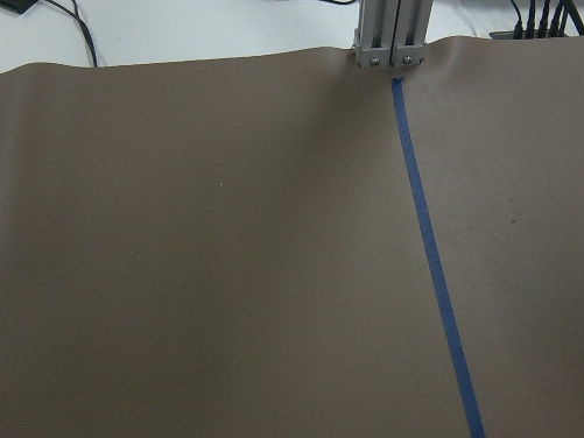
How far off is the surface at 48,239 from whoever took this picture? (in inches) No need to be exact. About 18 in.
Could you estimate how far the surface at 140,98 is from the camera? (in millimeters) 531 mm from the camera.
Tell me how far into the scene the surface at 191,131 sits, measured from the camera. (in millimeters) 509 mm from the camera.
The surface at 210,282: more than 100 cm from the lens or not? no
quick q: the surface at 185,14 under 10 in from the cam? no
